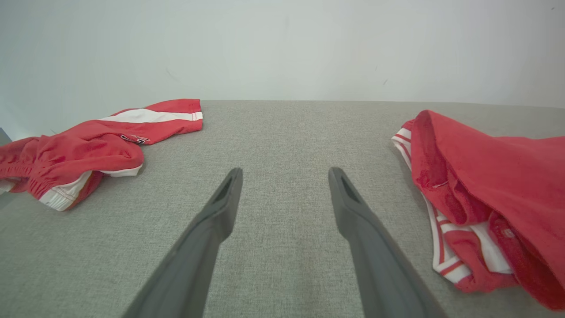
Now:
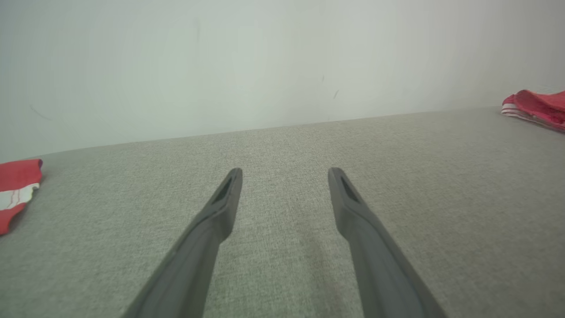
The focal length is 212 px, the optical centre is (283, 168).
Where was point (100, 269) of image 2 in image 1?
[256, 146]
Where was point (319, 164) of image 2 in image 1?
[366, 120]
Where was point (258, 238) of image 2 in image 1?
[330, 144]
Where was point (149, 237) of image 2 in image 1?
[275, 138]
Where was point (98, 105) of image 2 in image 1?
[211, 73]
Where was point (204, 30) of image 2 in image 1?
[293, 24]
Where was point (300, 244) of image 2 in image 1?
[351, 149]
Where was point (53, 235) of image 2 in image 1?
[225, 133]
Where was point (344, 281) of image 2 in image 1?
[371, 162]
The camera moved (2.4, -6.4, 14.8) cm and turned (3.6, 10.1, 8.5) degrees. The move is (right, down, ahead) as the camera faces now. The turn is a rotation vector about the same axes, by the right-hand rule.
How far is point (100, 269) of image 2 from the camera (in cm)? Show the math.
In image 1: (256, 146)
Lens distortion: too large to triangulate
Estimated depth ≈ 12.2 cm
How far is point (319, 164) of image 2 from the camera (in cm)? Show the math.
In image 1: (366, 120)
Lens distortion: small
Corrected for the turn = (366, 120) rotated by (-3.6, -10.1, -8.5) degrees = (318, 127)
Shift in y = 127 − 164 = -37 px
Pixels from centre = 127 − 168 = -41 px
Depth = (focal length × move down − pixels from centre × move ahead) / shift = (212 × (-6.4) − (-41) × 14.8) / (-37) = (-1356.8 − (-606.8)) / (-37) = -750 / (-37) = 20.3 cm
